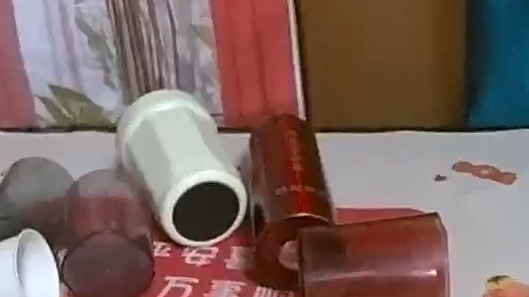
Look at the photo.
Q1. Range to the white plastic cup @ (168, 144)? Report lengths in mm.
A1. 548 mm

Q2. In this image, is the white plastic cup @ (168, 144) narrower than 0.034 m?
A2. no

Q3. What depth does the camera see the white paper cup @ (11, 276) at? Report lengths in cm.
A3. 44.9 cm

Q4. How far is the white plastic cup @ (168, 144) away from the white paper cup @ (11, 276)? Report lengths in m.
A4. 0.164 m

